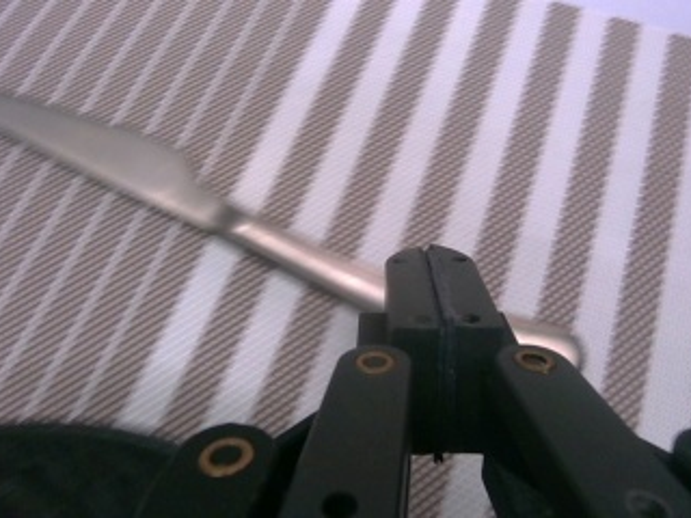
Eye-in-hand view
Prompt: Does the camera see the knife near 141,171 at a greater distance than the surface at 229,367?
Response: Yes.

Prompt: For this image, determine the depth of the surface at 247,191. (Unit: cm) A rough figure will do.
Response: That's 15 centimetres.

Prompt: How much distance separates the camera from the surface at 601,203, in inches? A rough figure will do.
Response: It's 6 inches away.

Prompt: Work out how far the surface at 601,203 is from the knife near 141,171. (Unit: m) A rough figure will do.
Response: I get 0.15 metres.

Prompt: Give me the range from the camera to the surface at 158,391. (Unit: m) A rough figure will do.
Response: I'd estimate 0.14 metres.

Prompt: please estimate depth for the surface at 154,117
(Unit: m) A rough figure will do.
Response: It's 0.17 metres away.

